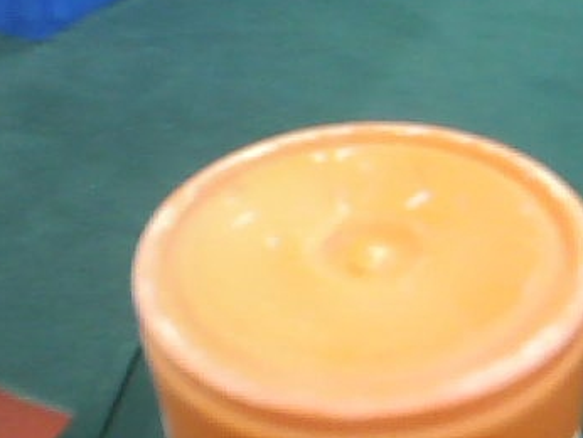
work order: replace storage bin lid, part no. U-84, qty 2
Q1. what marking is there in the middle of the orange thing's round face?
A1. there's a small round dimple-like mark with a bright spot in it.

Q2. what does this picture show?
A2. it's a blurry close-up of a round orange object with a shiny top, in front of a dark green surface.

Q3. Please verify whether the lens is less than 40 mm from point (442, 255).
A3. Nope.

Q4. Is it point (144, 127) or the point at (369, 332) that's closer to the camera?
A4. The point at (369, 332).

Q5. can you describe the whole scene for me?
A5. a shiny orange cylinder-like object fills much of the lower right, with a raised rim around its round top. behind it is a dark green surface, with a bit of blue in the top left corner and a reddish patch in the bottom left. the whole image is soft and a little blurry.

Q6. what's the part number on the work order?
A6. the part number is U-84.

